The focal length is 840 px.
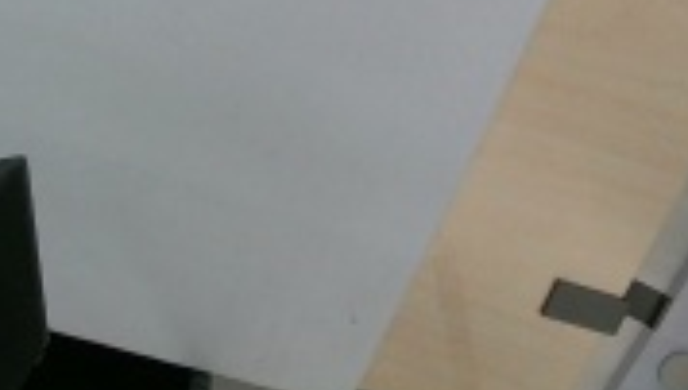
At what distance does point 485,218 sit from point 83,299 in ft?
0.711

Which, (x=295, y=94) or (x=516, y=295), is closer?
(x=295, y=94)

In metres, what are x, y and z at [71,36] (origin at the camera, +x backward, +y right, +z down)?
(-0.370, -0.121, -0.071)

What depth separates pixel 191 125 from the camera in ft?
1.294

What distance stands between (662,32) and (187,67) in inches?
9.83

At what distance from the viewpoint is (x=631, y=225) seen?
1.597ft

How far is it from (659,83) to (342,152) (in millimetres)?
181

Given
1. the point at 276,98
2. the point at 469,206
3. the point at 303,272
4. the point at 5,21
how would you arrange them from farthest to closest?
the point at 469,206, the point at 303,272, the point at 276,98, the point at 5,21

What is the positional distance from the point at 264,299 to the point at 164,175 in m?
0.085

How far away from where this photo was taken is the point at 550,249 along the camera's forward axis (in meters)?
0.484

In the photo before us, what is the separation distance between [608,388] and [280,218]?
52.28 inches

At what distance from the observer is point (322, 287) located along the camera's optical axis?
44.0 centimetres

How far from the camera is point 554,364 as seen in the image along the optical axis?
1.701 feet

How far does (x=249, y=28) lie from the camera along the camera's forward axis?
38.1 centimetres

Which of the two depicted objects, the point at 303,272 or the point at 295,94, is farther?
the point at 303,272

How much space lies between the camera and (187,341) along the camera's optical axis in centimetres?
43.9

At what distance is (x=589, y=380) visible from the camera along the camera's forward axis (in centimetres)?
159.6

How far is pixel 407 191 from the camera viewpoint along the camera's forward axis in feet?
1.399

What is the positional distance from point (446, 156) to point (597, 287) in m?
0.145

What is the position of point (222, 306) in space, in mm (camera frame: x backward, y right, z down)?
(-434, -62, 57)

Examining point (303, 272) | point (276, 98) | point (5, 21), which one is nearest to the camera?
point (5, 21)

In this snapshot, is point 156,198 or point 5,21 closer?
point 5,21

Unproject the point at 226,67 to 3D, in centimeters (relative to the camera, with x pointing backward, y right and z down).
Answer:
(-38.7, -5.5, -5.9)
